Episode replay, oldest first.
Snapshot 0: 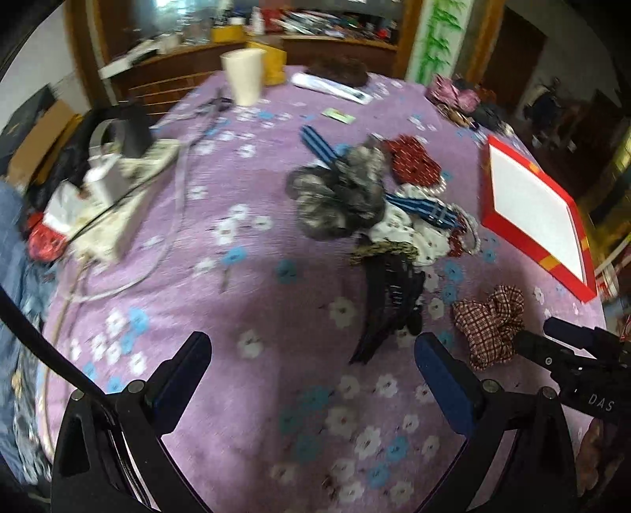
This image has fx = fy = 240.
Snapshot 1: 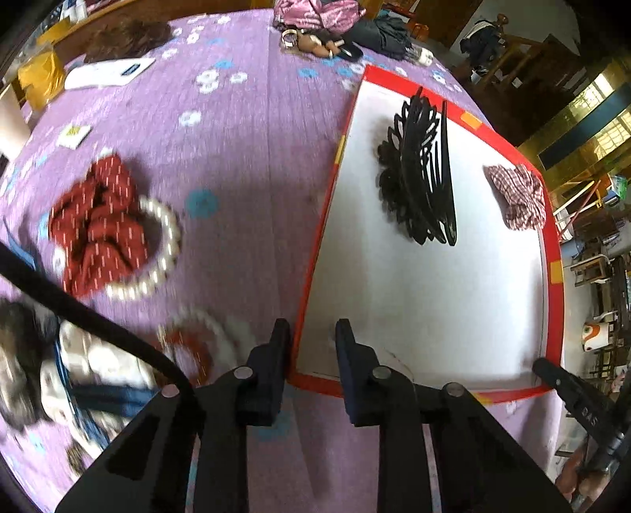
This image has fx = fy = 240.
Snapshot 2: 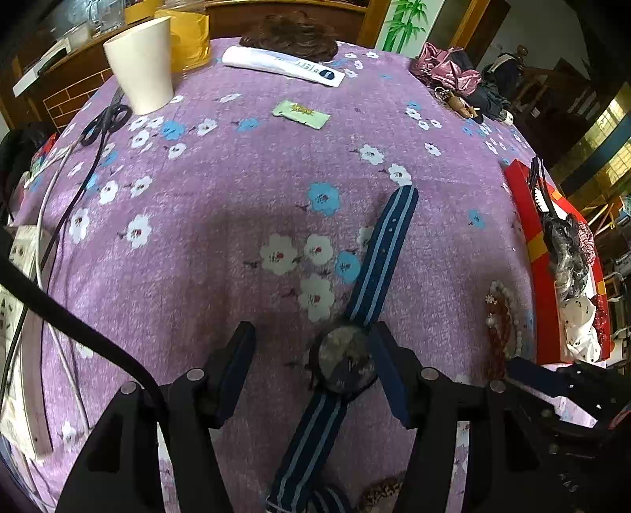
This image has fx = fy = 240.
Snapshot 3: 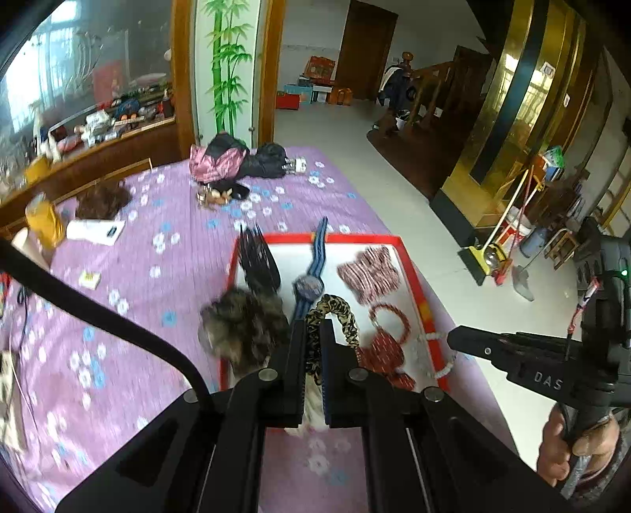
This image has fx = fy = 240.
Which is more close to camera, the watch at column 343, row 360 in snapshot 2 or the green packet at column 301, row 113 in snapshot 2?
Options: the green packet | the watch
the watch

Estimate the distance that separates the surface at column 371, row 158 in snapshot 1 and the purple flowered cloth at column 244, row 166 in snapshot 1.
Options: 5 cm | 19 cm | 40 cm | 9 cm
9 cm

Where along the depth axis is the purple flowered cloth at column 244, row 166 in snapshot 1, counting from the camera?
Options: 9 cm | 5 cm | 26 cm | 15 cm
15 cm

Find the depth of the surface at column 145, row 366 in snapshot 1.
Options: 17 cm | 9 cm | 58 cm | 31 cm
9 cm

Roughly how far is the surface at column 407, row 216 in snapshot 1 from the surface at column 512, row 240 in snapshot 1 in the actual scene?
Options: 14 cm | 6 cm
14 cm

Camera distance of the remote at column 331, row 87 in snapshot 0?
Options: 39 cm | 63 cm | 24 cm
39 cm

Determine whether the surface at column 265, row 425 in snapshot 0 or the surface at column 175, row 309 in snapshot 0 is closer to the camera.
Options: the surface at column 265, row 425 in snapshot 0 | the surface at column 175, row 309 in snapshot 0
the surface at column 265, row 425 in snapshot 0

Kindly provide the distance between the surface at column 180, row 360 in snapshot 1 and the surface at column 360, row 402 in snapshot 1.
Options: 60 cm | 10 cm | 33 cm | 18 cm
10 cm

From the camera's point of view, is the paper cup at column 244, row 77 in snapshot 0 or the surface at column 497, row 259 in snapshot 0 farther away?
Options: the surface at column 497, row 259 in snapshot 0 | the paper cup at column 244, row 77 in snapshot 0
the paper cup at column 244, row 77 in snapshot 0

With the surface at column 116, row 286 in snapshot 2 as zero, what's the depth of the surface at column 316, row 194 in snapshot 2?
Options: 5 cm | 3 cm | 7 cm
5 cm

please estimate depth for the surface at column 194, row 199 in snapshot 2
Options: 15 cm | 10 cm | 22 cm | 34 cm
15 cm

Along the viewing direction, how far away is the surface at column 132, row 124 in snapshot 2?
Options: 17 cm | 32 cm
17 cm

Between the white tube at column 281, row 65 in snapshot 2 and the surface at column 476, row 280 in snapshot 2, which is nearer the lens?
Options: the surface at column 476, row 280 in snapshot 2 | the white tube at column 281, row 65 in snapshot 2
the surface at column 476, row 280 in snapshot 2

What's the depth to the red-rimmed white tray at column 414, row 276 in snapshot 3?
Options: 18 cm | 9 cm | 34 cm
34 cm

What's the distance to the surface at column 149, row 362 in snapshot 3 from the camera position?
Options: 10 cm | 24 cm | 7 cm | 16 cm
24 cm

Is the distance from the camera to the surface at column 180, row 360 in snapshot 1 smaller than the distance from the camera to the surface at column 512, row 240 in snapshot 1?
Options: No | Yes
Yes

